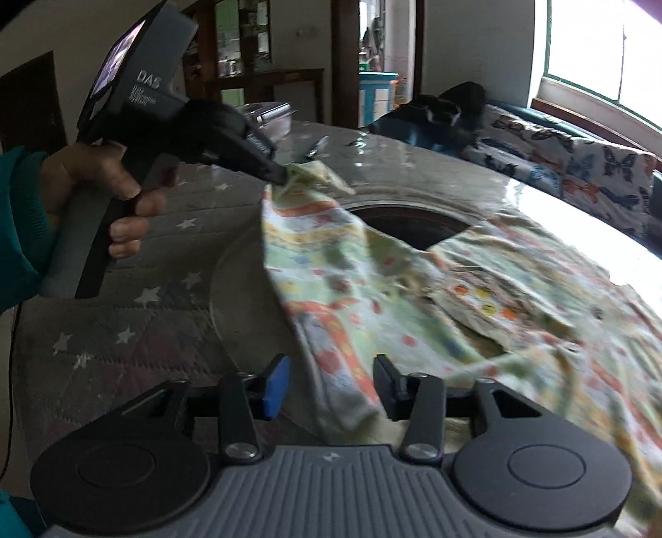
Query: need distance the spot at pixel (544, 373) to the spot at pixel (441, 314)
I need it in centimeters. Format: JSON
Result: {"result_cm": 8.7}
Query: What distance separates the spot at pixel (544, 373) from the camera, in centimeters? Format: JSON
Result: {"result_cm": 15.6}
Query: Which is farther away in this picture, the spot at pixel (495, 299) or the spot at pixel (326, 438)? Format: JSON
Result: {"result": "spot at pixel (495, 299)"}
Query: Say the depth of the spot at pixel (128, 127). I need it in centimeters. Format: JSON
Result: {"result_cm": 13.1}
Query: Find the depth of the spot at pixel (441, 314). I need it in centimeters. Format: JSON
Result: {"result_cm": 21.2}
